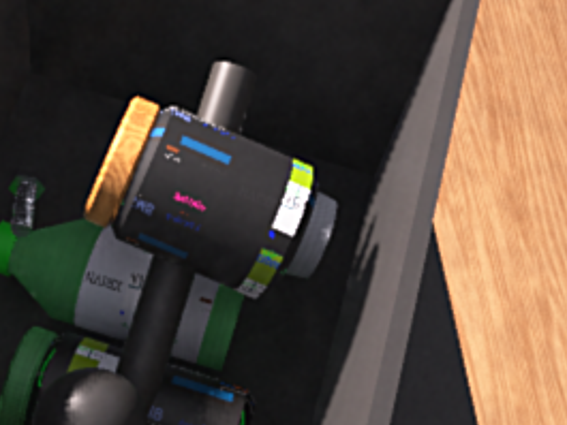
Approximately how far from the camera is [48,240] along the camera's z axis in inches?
24.25

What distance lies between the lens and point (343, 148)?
28.47 inches

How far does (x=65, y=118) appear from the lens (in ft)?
2.375

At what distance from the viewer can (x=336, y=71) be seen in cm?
66.2

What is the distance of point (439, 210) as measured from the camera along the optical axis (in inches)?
70.69

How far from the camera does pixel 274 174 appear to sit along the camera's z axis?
21.18 inches
